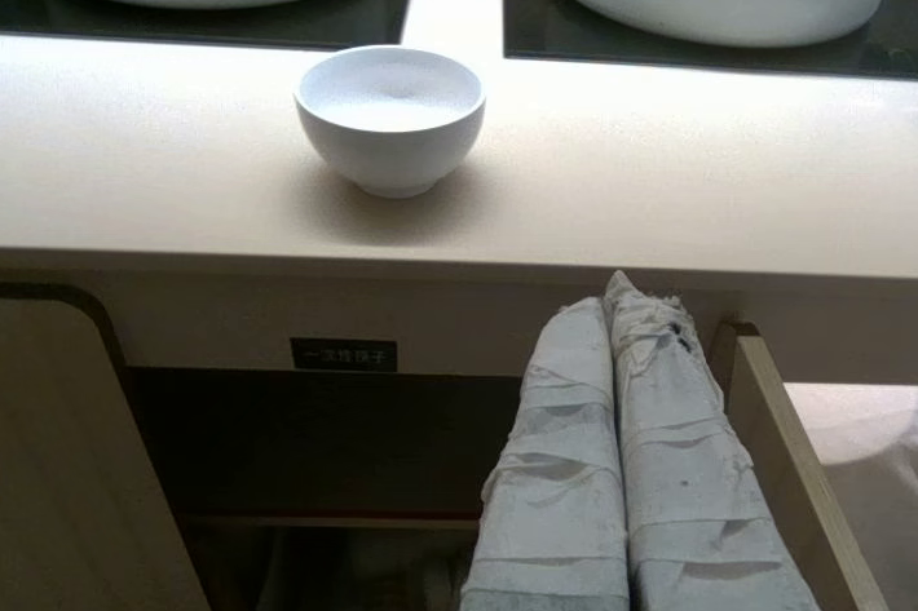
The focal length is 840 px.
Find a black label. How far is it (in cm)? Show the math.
Location: (344, 353)
Edges: (291, 354), (397, 357)
Apparent size = √((397 - 291)² + (357 - 354)²) = 106 px
Actual size ≈ 7.0 cm
Depth = focal length × actual size / apparent size = 840 × 7.0 / 106 = 55.5 cm
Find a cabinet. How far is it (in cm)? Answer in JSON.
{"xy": [320, 464], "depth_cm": 92.0}
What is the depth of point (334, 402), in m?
0.974
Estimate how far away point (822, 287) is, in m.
0.512
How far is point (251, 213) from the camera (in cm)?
50.9
